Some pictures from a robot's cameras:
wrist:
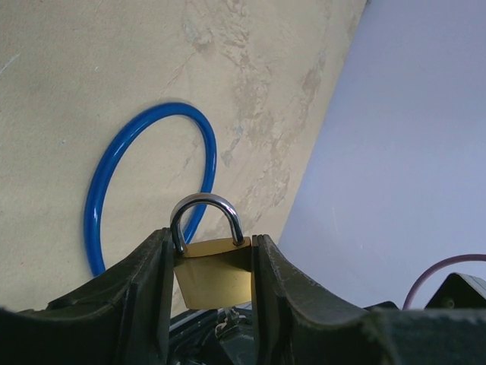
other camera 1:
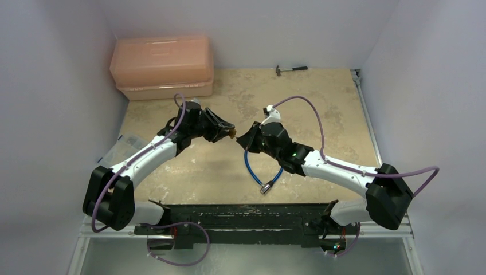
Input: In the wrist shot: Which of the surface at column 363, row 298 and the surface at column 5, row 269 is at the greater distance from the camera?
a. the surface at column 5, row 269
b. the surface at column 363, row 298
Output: b
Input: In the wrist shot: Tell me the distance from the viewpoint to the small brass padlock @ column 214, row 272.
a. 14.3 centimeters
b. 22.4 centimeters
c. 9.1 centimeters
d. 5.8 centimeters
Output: a
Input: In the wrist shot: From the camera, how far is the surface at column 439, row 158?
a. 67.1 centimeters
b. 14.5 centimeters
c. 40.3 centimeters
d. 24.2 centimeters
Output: a
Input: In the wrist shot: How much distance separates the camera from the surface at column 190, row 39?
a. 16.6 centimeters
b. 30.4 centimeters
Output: b
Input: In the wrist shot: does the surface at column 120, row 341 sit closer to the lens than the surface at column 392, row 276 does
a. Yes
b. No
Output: a
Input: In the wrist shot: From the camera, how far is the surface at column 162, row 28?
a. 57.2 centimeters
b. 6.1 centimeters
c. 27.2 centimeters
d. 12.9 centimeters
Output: c
